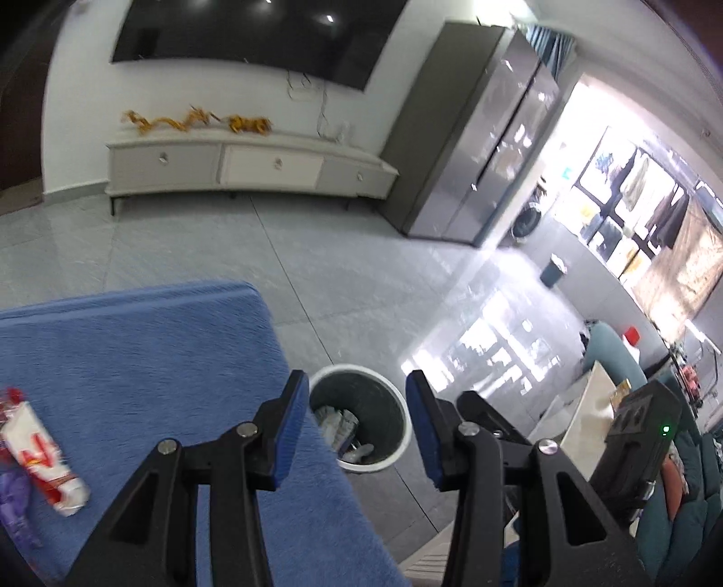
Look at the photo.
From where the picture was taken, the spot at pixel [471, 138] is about 4.6 feet away.
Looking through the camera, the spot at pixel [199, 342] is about 1.0 feet away.
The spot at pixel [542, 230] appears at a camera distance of 9.7 feet.
